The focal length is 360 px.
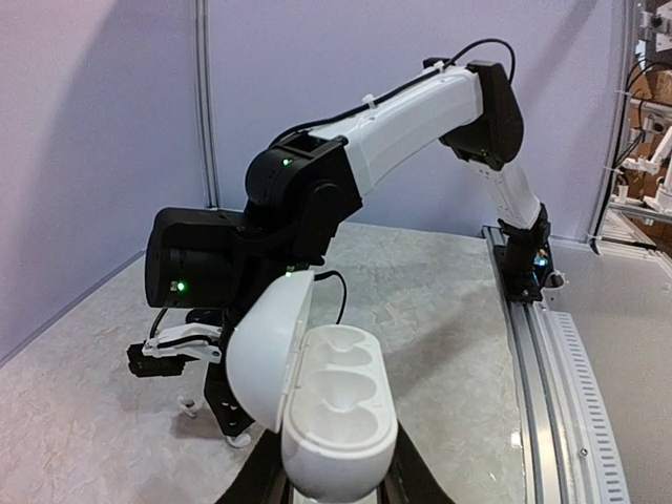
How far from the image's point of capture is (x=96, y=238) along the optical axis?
598 mm

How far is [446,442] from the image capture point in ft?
1.067

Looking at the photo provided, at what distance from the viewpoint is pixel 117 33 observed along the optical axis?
1.757ft

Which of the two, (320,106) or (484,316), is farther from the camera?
(320,106)

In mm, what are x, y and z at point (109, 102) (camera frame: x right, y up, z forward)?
(-439, 285, 571)

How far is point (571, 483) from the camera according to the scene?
253 mm

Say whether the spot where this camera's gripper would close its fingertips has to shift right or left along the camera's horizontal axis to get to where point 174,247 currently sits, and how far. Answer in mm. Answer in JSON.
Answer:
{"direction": "left", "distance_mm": 105}

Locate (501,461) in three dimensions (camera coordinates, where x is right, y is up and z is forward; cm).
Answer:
(17.3, -22.1, 29.5)

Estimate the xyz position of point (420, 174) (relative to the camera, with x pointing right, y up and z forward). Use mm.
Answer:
(205, 169, 810)

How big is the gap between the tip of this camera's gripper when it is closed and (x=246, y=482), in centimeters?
3.7

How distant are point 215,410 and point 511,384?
34.7cm

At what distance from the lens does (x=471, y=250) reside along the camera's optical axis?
71.3 centimetres

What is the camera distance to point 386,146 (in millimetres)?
277

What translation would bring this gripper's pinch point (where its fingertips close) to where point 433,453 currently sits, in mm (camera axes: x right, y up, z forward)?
(102, -158, 222)

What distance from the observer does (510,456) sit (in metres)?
0.299

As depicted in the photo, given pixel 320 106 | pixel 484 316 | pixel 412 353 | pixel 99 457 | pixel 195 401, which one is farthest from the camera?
pixel 320 106

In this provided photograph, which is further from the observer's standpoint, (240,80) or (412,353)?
(240,80)

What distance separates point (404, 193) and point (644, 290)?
1.990 feet

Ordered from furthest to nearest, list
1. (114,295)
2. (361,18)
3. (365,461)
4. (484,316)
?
1. (361,18)
2. (114,295)
3. (484,316)
4. (365,461)

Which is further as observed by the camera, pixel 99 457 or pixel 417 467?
pixel 99 457

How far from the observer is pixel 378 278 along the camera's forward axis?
61.6 cm

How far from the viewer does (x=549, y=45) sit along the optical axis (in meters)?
0.589

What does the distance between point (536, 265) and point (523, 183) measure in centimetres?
20.7

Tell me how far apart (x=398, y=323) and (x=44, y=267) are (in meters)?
0.601

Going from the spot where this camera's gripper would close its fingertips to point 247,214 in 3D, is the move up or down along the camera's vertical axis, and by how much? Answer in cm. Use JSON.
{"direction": "up", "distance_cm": 7.8}

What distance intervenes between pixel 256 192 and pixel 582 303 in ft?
1.928

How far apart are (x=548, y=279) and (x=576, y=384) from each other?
26.4cm
